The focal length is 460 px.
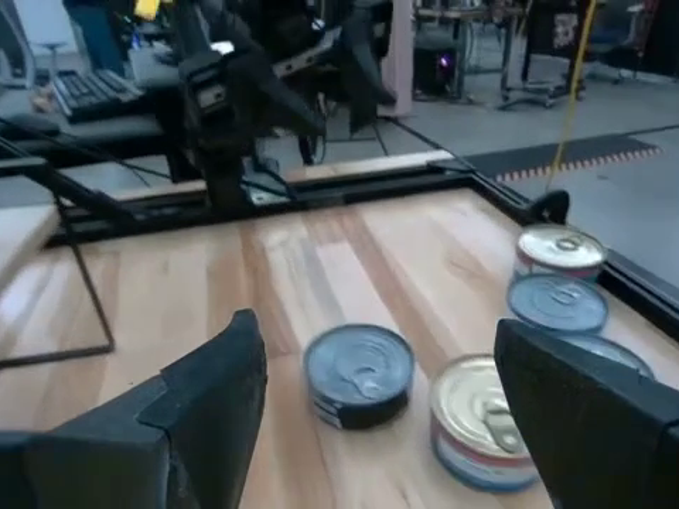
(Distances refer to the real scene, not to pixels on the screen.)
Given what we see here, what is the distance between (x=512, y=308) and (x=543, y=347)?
0.336m

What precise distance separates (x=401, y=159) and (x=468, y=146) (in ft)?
9.724

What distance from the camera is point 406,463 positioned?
0.308 meters

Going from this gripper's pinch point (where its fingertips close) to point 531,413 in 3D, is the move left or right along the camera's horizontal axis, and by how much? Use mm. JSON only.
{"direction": "right", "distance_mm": 26}

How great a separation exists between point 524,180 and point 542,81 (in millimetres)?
2514

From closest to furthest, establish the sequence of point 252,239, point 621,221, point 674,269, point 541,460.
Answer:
1. point 541,460
2. point 252,239
3. point 674,269
4. point 621,221

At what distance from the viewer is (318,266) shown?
20.95 inches

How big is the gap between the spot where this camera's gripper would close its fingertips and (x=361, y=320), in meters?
0.337

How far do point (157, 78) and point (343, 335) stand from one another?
71.0 centimetres

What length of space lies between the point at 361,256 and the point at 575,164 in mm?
3122

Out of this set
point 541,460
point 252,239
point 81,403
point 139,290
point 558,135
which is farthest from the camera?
point 558,135

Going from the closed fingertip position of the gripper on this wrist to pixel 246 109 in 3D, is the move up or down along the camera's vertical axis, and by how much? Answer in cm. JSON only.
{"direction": "up", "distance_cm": 13.0}

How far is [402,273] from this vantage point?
1.685ft

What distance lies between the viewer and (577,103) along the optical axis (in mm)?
4600

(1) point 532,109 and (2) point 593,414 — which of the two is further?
(1) point 532,109

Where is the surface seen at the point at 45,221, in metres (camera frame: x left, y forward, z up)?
(0.208, 0.325, 0.024)

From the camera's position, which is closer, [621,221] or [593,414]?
[593,414]

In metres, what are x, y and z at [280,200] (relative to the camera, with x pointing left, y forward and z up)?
(0.083, 0.654, 0.077)

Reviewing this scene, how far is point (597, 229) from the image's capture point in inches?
92.82

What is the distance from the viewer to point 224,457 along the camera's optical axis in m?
0.076

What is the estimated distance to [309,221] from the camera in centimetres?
63.6

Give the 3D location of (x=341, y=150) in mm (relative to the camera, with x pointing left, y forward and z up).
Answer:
(-17, 3434, 776)

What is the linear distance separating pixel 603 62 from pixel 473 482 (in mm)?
6394

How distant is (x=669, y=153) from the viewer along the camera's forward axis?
10.682 ft

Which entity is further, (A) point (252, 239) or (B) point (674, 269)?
(B) point (674, 269)

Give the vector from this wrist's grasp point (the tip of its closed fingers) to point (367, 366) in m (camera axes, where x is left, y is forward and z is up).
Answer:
(-0.010, 0.239, -0.066)

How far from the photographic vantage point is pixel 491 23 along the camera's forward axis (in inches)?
196.96
